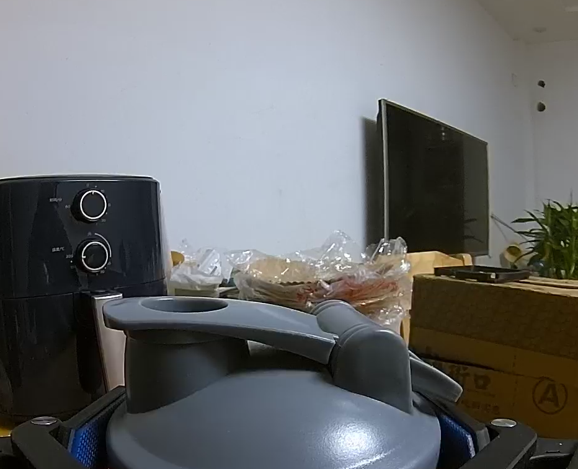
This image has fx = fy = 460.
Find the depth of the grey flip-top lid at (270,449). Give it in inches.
around 3.2 inches
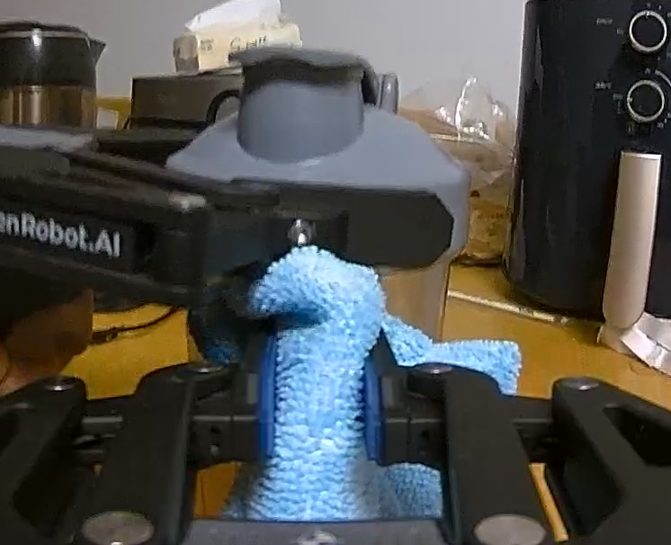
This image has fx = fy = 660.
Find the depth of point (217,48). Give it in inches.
around 24.8 inches
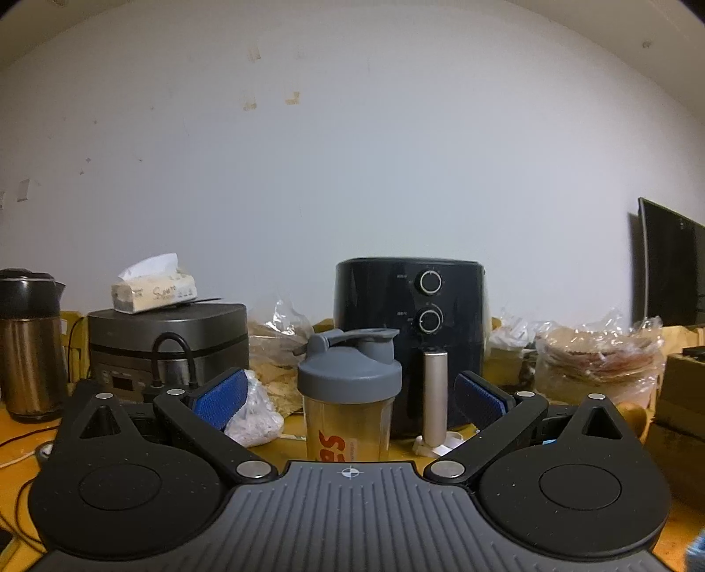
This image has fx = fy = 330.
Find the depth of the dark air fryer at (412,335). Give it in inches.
around 18.2 inches
